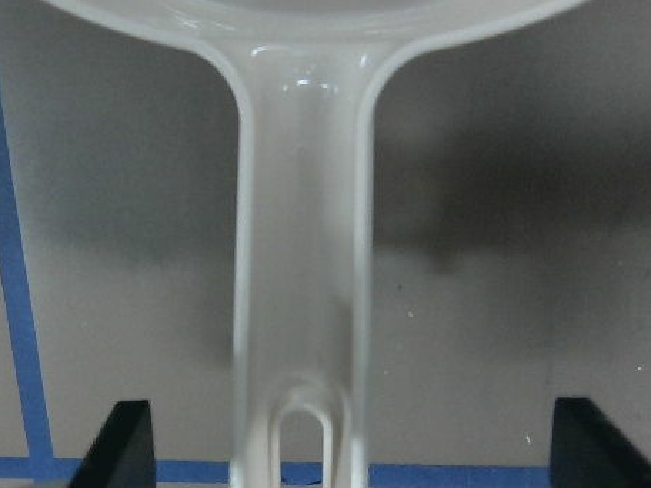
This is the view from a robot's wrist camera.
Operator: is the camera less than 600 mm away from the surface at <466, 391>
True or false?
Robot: true
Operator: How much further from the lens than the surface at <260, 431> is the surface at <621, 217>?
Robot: 60 mm
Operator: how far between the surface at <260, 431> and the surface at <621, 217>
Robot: 138 mm
